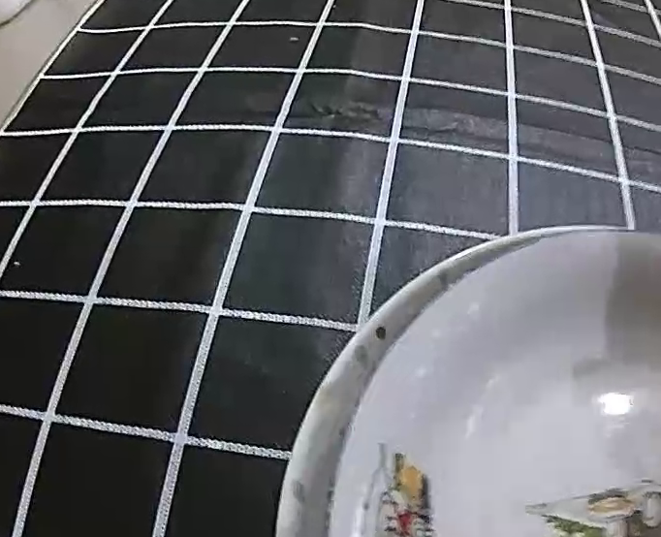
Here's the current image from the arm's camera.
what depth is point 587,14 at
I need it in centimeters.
Roughly 32.7 cm from the viewpoint.
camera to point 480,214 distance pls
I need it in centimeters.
About 22.4 cm.
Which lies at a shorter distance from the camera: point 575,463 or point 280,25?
Point 575,463 is closer to the camera.
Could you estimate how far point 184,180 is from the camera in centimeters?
It's about 24.1 cm away.
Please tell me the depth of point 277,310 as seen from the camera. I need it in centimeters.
Around 20.2 cm.
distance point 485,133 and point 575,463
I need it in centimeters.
About 16.0 cm, straight-line.
